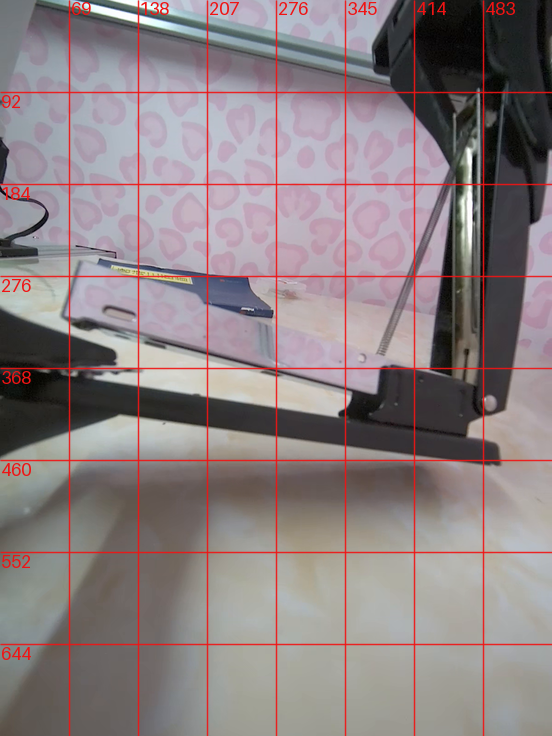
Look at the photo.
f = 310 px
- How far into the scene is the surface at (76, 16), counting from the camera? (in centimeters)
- 55.1 centimetres.
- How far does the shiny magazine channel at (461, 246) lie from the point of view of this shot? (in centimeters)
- 12.9 centimetres.
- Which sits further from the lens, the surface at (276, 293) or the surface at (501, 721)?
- The surface at (276, 293).
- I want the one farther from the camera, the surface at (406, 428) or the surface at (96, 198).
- The surface at (96, 198).
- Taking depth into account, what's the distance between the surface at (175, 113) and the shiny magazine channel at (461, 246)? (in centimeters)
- 70.0 centimetres.
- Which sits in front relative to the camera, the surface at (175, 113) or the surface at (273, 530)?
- The surface at (273, 530).
